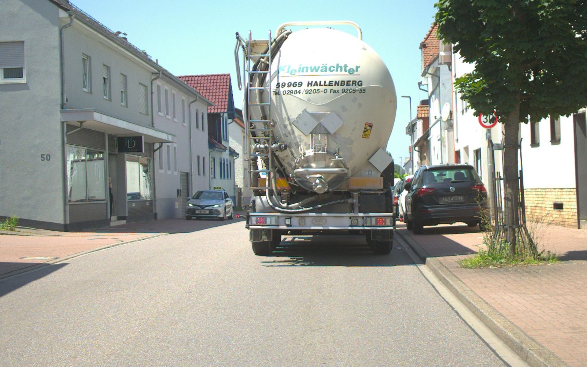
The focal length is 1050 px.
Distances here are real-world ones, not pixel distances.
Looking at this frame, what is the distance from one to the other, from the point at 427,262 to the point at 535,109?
329 cm

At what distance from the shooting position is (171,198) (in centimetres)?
4865

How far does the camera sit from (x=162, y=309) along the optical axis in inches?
446

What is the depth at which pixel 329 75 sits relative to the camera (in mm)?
16079

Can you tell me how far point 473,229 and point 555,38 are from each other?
39.6ft

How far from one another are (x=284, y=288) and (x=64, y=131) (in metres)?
20.1

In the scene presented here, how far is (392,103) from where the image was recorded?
16.3 m

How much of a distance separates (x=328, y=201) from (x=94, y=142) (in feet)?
65.1

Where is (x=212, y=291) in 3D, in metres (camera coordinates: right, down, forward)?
(-0.98, 1.38, 13.01)

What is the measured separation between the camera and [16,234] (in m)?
28.1

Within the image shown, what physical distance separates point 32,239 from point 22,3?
924cm

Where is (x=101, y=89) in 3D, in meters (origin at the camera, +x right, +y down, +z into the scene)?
(-6.52, -3.10, 36.02)

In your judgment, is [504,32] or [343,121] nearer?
[504,32]

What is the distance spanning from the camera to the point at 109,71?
37.1m

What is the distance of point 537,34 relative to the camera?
15.6 meters

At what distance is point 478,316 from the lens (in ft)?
35.0

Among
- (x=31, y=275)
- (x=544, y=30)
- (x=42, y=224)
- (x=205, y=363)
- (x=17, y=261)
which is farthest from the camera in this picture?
(x=42, y=224)

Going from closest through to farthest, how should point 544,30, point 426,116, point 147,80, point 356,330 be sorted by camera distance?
1. point 356,330
2. point 544,30
3. point 147,80
4. point 426,116

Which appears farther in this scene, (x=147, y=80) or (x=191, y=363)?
(x=147, y=80)

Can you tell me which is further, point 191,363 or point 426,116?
point 426,116

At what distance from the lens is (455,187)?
24069 millimetres

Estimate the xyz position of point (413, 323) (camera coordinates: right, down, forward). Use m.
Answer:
(1.18, 1.38, 10.15)

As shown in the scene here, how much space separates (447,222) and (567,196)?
288 centimetres
